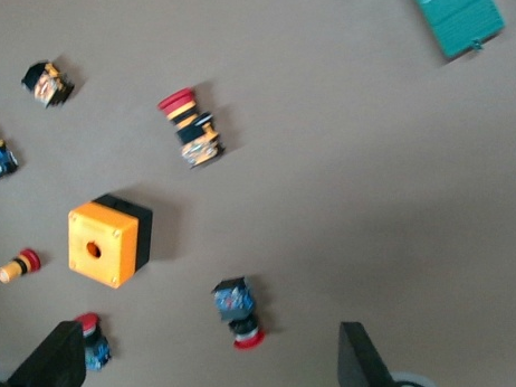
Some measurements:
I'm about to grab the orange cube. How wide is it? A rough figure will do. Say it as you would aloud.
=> ninety-two millimetres
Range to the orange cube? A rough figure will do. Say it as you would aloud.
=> four hundred seventy-five millimetres
